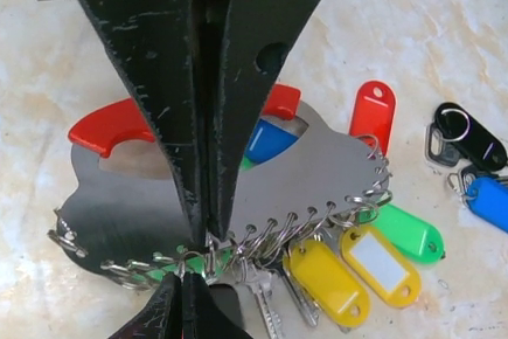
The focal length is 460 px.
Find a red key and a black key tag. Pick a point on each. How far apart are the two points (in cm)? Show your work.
Red key: pixel (373, 118), depth ≈ 24.0 cm
Black key tag: pixel (479, 146), depth ≈ 24.8 cm
Difference in the image plane ≈ 6.3 cm
Depth difference = 24.8 - 24.0 = 0.8 cm
Total distance = √(difference in the image plane² + depth difference²) = √(6.3² + 0.8²) = 6.4 cm
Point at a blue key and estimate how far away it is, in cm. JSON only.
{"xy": [492, 200], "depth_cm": 24.2}
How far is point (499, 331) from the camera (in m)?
0.236
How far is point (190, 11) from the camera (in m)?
0.084
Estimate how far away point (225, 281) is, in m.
0.216
